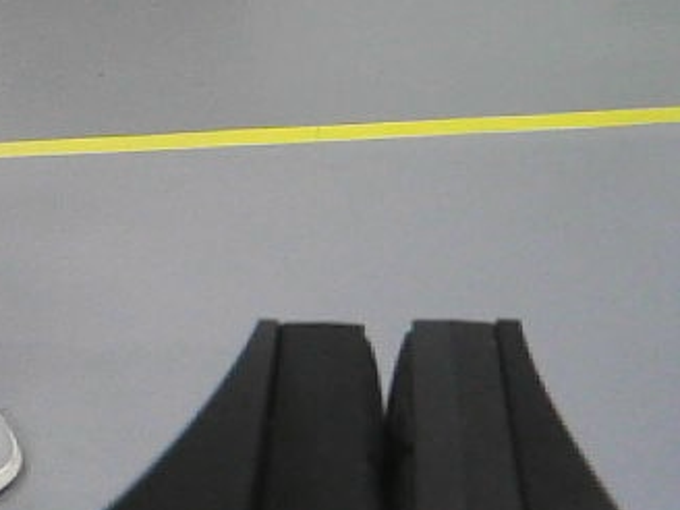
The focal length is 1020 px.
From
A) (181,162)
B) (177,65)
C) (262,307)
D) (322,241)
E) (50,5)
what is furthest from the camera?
(50,5)

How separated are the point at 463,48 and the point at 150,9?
28.68 inches

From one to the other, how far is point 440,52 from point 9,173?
2.729 feet

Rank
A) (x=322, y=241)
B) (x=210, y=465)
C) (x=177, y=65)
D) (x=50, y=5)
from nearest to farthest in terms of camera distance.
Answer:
1. (x=210, y=465)
2. (x=322, y=241)
3. (x=177, y=65)
4. (x=50, y=5)

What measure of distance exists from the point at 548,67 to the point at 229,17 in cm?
71.8

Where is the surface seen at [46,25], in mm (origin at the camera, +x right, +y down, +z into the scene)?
(-640, -500, 2228)

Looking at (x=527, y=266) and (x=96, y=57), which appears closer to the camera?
(x=527, y=266)

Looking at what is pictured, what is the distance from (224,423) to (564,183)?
155.1 centimetres

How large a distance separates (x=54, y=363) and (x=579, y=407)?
0.681 meters

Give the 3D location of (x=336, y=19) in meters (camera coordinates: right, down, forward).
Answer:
(-0.009, -0.501, 2.146)

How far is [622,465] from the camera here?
118.5 centimetres

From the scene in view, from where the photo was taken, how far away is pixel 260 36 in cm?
211.1

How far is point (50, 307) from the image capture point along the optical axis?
4.893ft

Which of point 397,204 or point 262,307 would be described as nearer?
point 262,307

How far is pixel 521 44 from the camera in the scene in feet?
6.552

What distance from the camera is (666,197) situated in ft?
5.107

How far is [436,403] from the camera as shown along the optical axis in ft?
0.357

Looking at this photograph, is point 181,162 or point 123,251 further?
point 181,162

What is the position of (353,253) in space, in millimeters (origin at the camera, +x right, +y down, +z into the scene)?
(19, -1, 1519)

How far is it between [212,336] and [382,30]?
93.1 centimetres

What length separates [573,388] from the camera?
1279 millimetres

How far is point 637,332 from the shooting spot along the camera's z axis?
4.404 ft

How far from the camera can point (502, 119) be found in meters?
1.778
